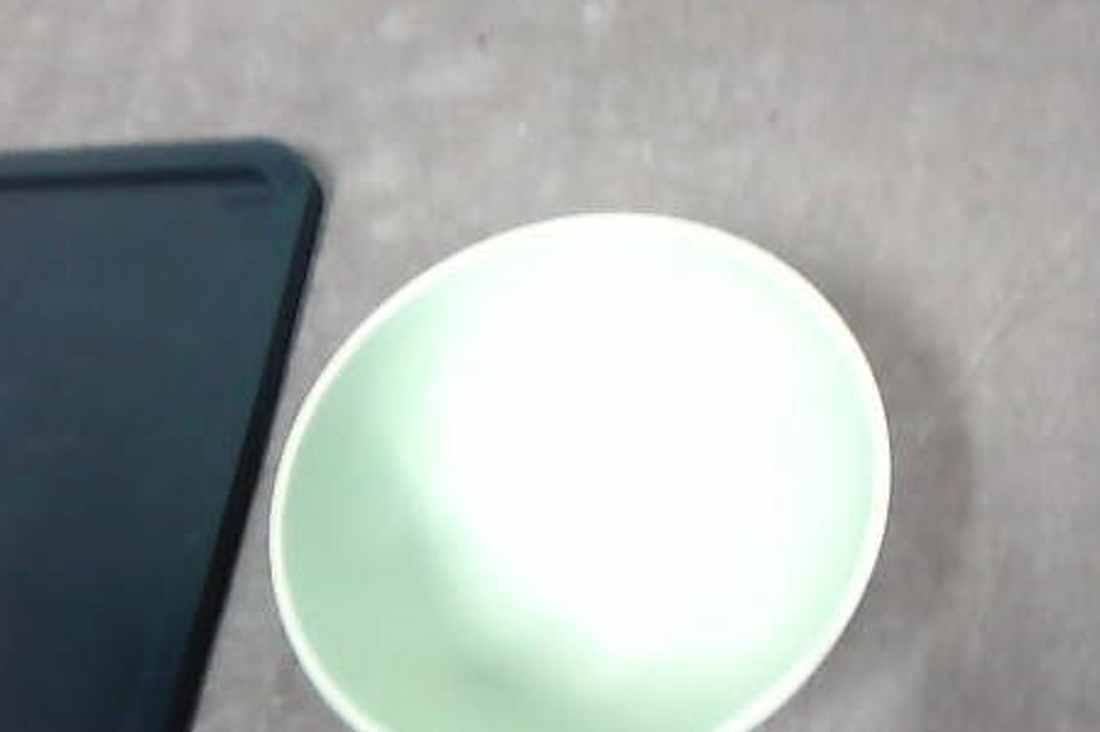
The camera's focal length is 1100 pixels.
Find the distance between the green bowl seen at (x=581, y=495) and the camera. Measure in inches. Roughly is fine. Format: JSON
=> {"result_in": 12}
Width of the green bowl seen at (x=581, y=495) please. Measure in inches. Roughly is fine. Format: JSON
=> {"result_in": 5}
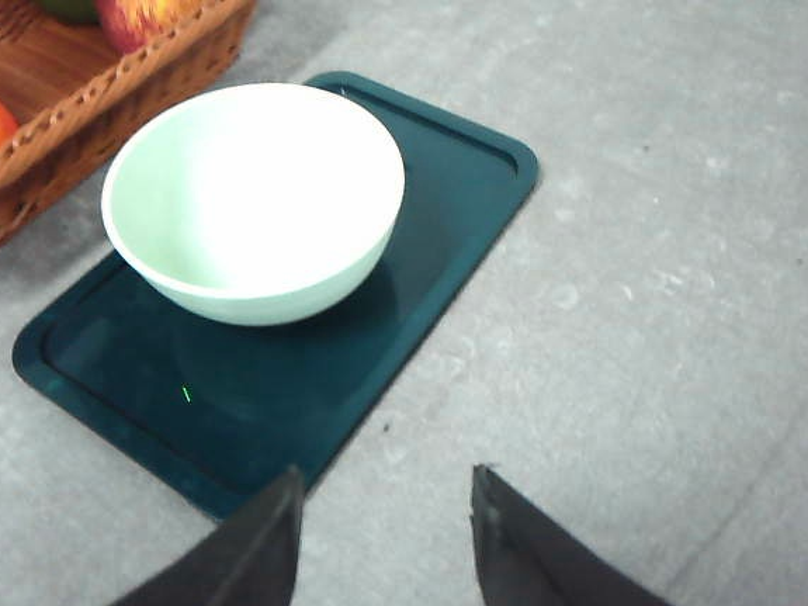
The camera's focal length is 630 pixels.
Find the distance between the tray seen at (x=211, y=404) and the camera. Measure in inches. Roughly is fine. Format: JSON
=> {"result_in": 12}
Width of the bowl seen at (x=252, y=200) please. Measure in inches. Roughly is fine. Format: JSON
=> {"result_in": 5}
